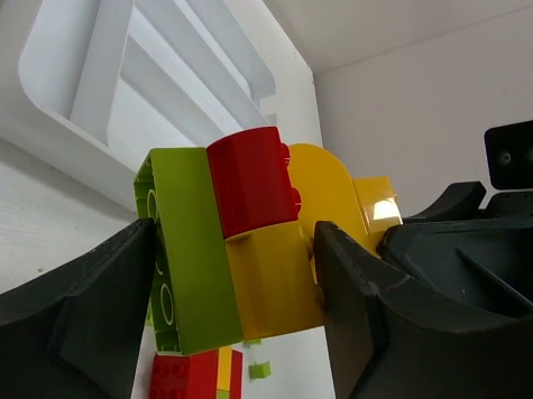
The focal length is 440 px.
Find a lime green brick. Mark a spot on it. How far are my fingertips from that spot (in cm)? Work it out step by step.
Where the fingertips would meet: at (241, 230), depth ≈ 14.9 cm
Lime green brick: at (195, 316), depth ≈ 12.5 cm
Forward = object depth - fingertip depth = 12.5 - 14.9 = -2.4 cm
Right of the fingertips ≈ -1.2 cm
Down from the fingertips ≈ 2.2 cm
Total distance = √(forward² + right² + down²) = √((-2.4)² + (-1.2)² + 2.2²) = 3.5 cm
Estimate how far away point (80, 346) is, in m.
0.081
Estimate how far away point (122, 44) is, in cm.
29.2
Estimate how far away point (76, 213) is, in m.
0.278
